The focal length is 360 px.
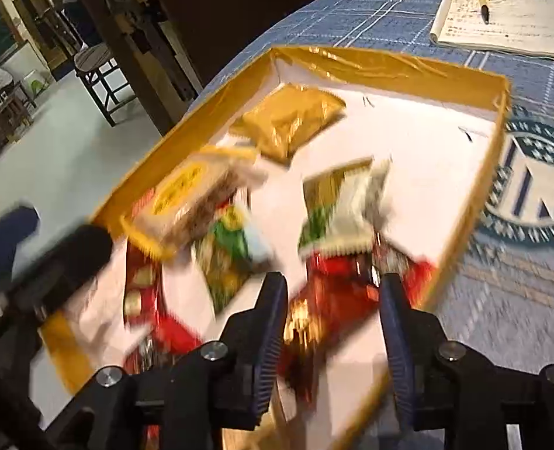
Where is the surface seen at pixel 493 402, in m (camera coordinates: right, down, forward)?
(0.041, 0.037, 0.056)

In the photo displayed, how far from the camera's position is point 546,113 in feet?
0.712

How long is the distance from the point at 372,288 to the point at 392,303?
0.244ft

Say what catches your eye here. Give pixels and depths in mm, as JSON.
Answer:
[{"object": "white packet", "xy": [357, 213], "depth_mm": 169}]

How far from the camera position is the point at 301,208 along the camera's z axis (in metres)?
0.242

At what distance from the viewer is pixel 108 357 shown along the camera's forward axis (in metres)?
0.222

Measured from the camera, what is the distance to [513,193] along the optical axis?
0.192 metres

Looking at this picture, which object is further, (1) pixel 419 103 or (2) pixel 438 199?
(1) pixel 419 103

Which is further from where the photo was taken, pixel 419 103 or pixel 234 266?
pixel 419 103

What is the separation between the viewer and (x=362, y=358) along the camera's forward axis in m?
0.170

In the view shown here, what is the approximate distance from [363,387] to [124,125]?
96.75 inches

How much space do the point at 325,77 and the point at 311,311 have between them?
23.0 centimetres

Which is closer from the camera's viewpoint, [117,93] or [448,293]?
[448,293]

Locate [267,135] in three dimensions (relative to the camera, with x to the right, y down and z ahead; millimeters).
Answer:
(-8, -66, 264)

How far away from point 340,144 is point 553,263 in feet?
0.571

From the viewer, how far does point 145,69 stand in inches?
49.50

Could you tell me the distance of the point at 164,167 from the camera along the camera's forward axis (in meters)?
0.288

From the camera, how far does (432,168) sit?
224 millimetres
